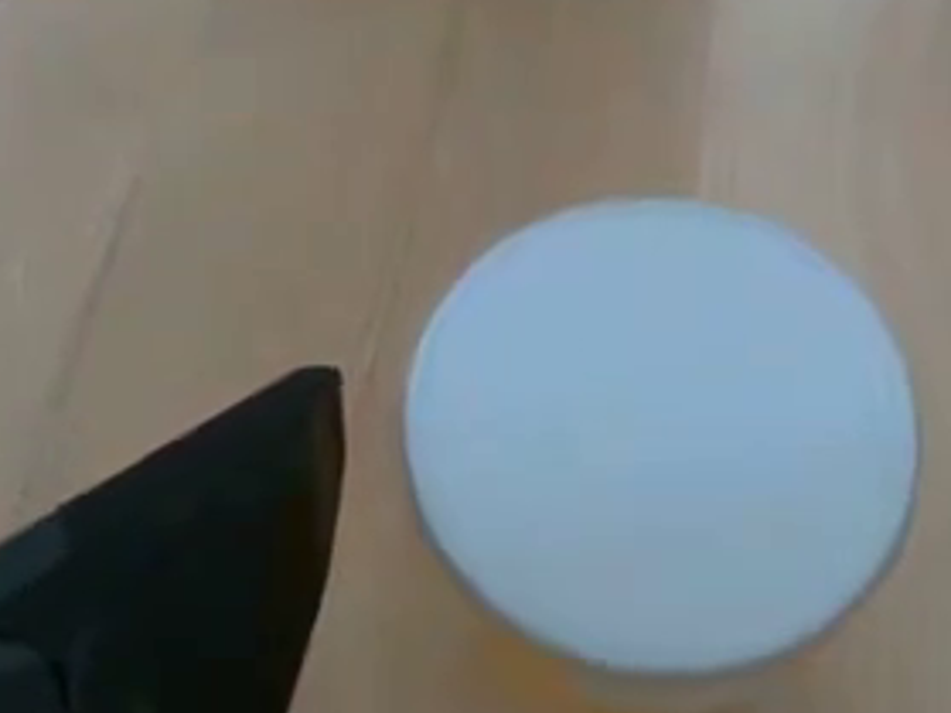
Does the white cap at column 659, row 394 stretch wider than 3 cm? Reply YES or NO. YES.
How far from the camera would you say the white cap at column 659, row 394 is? 9.8 cm or so.
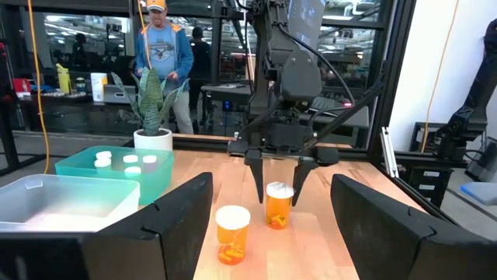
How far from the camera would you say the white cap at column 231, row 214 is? 35.1 cm or so.
